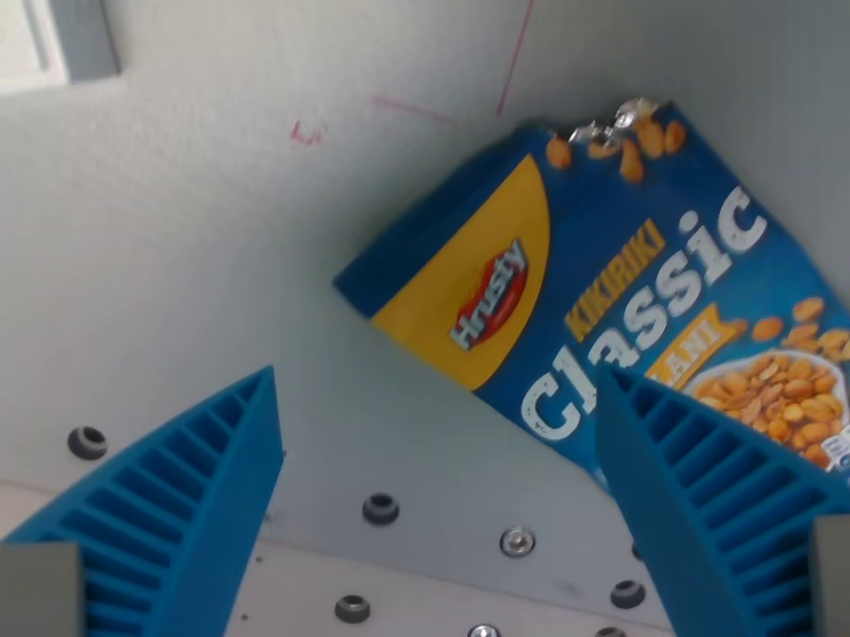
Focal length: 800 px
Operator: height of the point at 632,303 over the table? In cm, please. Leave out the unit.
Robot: 3.3
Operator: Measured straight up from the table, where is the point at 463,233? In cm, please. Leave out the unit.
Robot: 3.1
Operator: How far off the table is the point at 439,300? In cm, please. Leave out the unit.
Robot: 3.2
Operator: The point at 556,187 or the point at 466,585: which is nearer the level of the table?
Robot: point at 466,585
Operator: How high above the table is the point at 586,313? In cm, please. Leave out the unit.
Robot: 3.1
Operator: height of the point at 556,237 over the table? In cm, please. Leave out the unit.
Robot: 2.9
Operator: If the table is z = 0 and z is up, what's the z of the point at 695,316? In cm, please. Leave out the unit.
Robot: 3.5
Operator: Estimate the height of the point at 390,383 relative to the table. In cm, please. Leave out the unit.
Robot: 0.0
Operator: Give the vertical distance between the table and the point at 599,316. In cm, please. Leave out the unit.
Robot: 3.2
